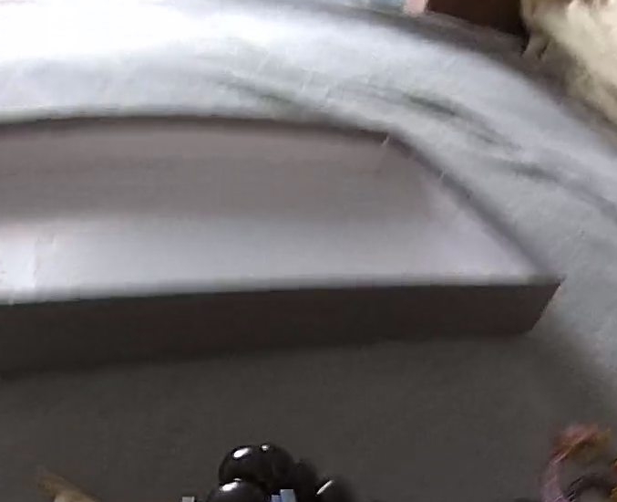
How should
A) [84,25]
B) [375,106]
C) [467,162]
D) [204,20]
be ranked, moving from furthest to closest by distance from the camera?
1. [204,20]
2. [84,25]
3. [375,106]
4. [467,162]

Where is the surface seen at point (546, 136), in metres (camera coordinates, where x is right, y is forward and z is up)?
(0.336, 0.740, 0.175)

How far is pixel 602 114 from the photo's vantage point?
1.033 meters

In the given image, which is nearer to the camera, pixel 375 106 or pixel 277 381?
pixel 277 381

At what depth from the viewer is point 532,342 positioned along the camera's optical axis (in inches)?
11.20

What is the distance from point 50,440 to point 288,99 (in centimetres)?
43.2

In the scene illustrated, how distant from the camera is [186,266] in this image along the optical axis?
0.864ft

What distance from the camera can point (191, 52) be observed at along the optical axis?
2.050 ft

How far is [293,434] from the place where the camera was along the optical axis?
0.624 ft

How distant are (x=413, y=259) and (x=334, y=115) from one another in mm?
240

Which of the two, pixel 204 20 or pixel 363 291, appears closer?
pixel 363 291

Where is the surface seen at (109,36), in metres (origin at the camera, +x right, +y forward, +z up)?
(-0.236, 0.643, 0.282)

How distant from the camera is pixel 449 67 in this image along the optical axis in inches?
35.64

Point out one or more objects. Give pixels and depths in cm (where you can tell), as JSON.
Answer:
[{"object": "pink cord bracelet", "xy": [559, 494]}, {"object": "empty grey tray", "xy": [241, 320], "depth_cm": 20.4}]

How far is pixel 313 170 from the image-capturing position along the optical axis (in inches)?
15.48

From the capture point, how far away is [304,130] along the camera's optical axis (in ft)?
1.281

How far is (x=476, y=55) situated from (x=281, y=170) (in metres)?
0.911

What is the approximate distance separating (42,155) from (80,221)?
7.3cm
